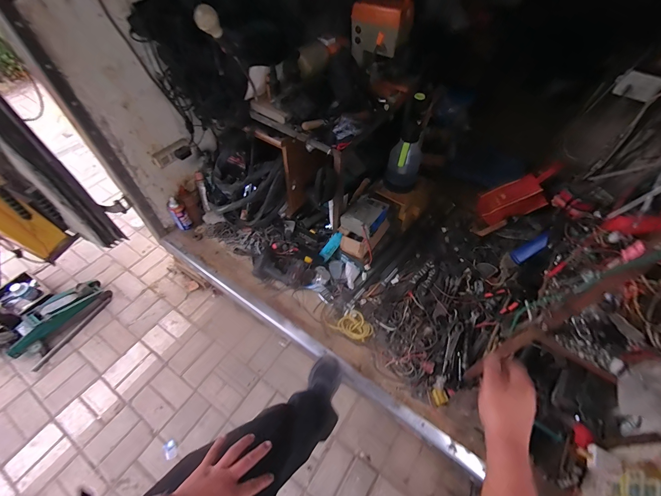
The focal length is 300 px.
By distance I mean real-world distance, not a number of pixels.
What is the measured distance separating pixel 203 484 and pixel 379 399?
0.69m

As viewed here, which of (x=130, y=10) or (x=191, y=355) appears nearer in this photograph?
(x=130, y=10)

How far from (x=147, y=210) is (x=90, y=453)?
95.3cm

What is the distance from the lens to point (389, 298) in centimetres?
117.7

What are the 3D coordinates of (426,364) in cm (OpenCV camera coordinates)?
(33.5, 40.5, 103.5)

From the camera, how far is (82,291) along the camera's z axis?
141.8cm

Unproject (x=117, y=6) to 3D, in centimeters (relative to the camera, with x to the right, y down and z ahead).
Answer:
(-61.7, -70.0, 86.2)

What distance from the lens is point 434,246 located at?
4.372 ft

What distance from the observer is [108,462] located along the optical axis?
3.633 ft

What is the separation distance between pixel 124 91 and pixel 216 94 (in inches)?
11.70

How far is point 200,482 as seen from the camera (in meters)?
0.44

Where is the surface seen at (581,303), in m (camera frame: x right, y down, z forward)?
(0.486, 0.108, 0.577)

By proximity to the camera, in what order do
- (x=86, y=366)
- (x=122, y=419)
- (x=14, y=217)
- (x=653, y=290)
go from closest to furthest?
(x=653, y=290) → (x=14, y=217) → (x=122, y=419) → (x=86, y=366)

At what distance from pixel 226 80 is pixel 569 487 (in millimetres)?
1578

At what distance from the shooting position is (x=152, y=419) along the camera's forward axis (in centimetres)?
119.3

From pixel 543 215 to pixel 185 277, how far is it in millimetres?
1722

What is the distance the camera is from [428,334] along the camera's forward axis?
108.7cm

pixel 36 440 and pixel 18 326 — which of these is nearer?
pixel 36 440

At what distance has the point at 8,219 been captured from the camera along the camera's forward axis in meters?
1.07

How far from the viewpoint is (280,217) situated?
1.35m

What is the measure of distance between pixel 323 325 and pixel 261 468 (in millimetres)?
652

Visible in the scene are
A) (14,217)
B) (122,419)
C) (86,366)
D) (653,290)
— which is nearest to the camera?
(653,290)

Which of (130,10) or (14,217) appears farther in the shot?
(14,217)
